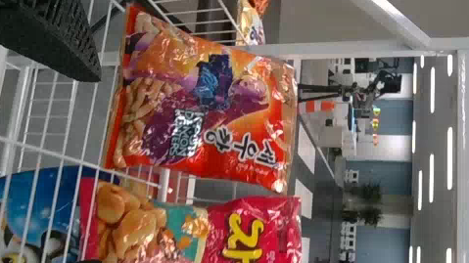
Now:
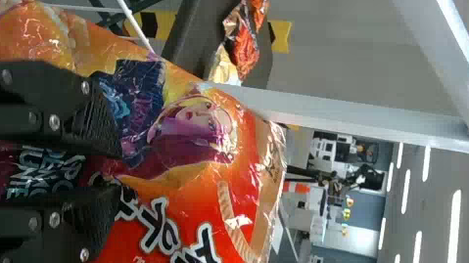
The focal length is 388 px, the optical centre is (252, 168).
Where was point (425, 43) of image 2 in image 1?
[373, 14]
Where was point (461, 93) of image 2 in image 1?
[396, 30]
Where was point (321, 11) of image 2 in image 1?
out of view
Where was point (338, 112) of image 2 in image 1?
[342, 47]
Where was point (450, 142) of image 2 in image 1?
[401, 52]
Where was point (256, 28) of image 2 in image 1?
out of view
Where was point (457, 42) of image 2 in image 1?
[386, 11]
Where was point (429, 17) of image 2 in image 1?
[371, 5]
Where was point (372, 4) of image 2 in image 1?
out of view
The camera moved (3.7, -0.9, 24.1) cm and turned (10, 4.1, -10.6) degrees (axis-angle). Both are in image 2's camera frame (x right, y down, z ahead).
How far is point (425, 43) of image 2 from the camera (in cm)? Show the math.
In image 1: (373, 14)
Lens distortion: small
Corrected for the turn = (373, 14) rotated by (-10, -4.1, 10.6) degrees = (357, 110)
Disparity in x = 357 - 425 = -68 px
Pixels from centre = 357 - 252 = 105 px
Depth = (focal length × move right - pixels from centre × move ahead) / disparity = (388 × 3.7 - 105 × 24.1) / (-68) = (1435.6 - 2530.5) / (-68) = -1094.9 / (-68) = 16.1 cm
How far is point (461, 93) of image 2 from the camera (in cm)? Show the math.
In image 1: (396, 30)
Lens distortion: small
Corrected for the turn = (396, 30) rotated by (-10, -4.1, 10.6) degrees = (376, 129)
Disparity in x = 376 - 461 = -85 px
Pixels from centre = 376 - 252 = 124 px
Depth = (focal length × move right - pixels from centre × move ahead) / disparity = (388 × 3.7 - 124 × 24.1) / (-85) = (1435.6 - 2988.4) / (-85) = -1552.8 / (-85) = 18.3 cm
